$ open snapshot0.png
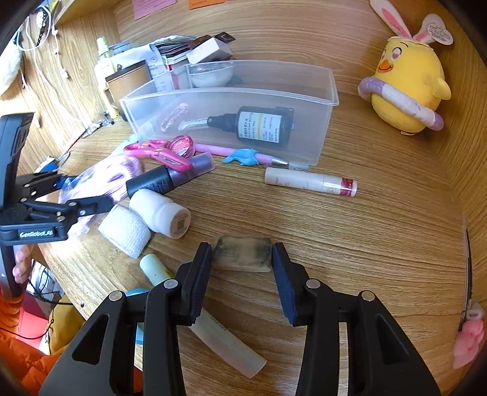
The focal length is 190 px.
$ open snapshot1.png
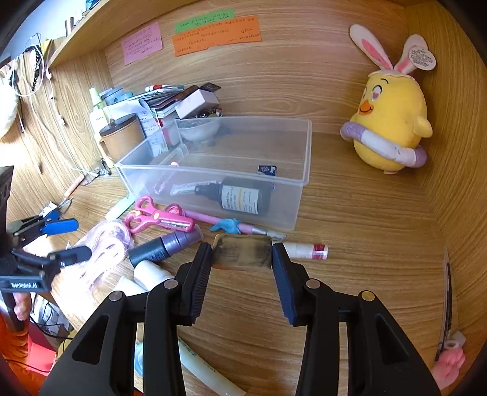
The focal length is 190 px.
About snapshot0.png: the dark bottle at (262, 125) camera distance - 165 mm
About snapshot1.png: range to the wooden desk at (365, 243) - 174 mm
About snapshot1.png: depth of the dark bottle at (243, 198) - 194 mm
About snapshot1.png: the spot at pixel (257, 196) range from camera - 185 mm
